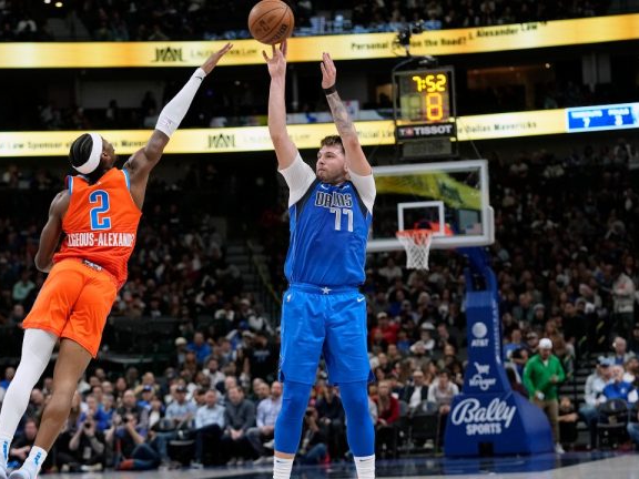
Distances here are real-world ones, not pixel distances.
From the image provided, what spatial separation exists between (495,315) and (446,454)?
2.00 m

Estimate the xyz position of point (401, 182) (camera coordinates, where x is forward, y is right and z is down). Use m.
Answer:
(17.02, 1.13, -0.79)

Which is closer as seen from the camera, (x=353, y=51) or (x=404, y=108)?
(x=404, y=108)

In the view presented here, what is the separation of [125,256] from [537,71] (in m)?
32.0

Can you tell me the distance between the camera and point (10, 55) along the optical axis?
3318 centimetres

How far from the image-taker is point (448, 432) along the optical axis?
16579 millimetres

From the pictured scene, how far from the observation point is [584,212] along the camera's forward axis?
29.6m

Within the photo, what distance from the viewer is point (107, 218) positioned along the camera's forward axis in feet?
24.7

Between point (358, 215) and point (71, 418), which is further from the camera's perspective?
point (71, 418)

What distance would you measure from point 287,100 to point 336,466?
79.8ft

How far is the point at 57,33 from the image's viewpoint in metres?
36.1

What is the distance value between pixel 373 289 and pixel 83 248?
19.2m

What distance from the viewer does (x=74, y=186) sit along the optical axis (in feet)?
24.7

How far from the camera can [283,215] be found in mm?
32111

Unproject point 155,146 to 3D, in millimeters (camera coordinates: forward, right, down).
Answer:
(7634, -1023, -579)

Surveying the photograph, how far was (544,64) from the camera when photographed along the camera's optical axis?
125ft

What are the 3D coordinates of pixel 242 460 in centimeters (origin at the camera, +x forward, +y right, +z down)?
(1785, -113, 323)

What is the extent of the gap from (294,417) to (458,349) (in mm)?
16242

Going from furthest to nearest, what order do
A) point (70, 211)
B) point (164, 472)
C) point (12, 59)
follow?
point (12, 59)
point (164, 472)
point (70, 211)

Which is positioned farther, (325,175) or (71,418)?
(71,418)

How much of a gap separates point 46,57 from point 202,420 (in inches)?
722

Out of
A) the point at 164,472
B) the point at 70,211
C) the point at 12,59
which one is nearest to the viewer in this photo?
the point at 70,211

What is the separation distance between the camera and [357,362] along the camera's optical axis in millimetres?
7586
